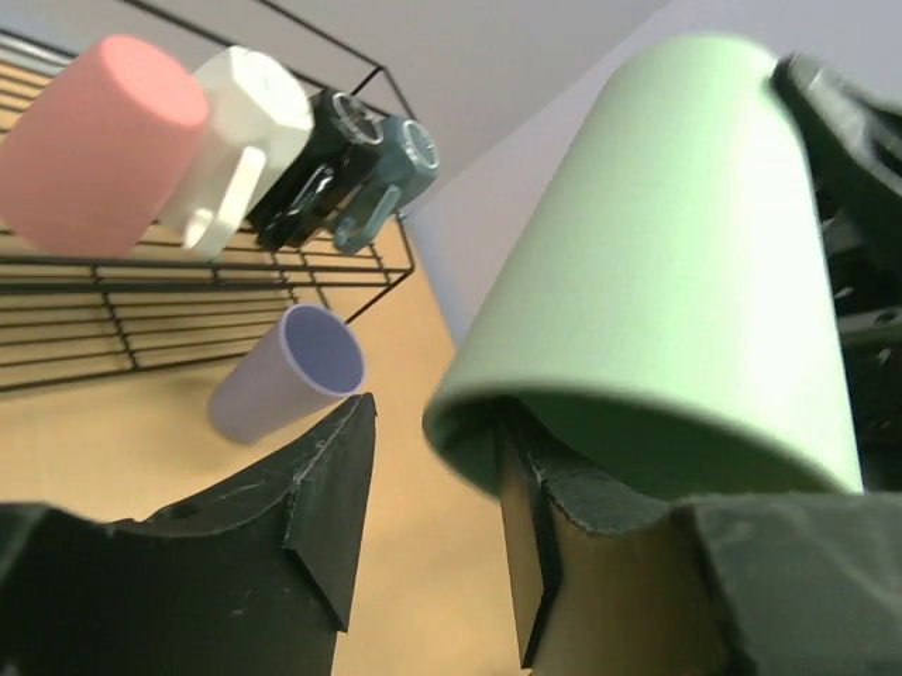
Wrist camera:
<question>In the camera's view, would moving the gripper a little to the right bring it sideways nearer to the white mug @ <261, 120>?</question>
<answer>no</answer>
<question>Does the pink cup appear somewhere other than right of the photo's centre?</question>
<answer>yes</answer>
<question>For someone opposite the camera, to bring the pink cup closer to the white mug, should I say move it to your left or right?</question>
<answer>left</answer>
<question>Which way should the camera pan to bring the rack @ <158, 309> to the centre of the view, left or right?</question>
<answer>left</answer>
